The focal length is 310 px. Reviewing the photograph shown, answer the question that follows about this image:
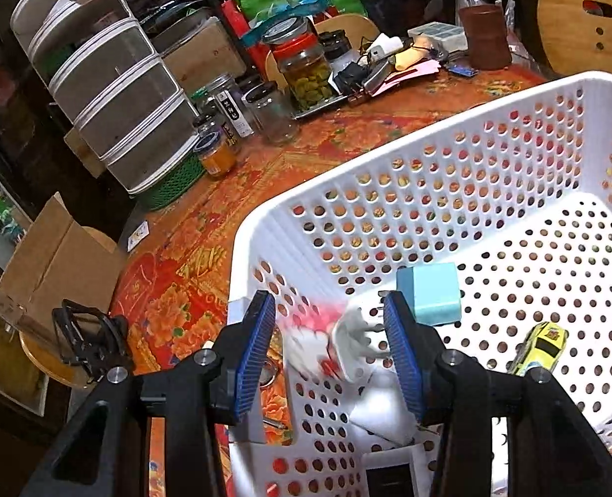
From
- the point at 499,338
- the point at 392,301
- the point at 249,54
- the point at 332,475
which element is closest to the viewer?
the point at 392,301

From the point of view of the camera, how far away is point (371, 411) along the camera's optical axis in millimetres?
176

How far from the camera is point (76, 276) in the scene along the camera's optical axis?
422 mm

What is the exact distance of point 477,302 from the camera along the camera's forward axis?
205 millimetres

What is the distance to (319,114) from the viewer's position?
55.6 cm

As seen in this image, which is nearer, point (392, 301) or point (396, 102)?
point (392, 301)

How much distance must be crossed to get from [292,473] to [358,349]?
112 mm

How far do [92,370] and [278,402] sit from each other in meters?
0.29

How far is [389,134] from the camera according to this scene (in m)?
0.42

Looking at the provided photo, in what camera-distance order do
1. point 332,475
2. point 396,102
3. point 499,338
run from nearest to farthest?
1. point 332,475
2. point 499,338
3. point 396,102

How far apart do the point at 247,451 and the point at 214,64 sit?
1018 millimetres

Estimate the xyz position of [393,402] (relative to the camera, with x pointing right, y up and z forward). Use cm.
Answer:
(5.4, -10.0, 17.3)

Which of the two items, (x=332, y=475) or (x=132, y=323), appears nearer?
(x=332, y=475)

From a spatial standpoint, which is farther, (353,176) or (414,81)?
(414,81)

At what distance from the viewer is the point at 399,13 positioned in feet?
2.79

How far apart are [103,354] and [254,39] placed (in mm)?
1017

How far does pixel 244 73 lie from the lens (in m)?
0.89

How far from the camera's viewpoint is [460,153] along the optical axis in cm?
18.3

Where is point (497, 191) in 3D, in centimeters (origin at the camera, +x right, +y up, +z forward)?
(15.2, 4.3, 20.5)

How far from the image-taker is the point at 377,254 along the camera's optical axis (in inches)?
9.18

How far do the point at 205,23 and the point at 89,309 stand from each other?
34.05 inches

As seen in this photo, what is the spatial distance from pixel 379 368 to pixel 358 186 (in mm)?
131

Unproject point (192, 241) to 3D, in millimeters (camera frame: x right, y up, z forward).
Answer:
(-186, 9, 477)
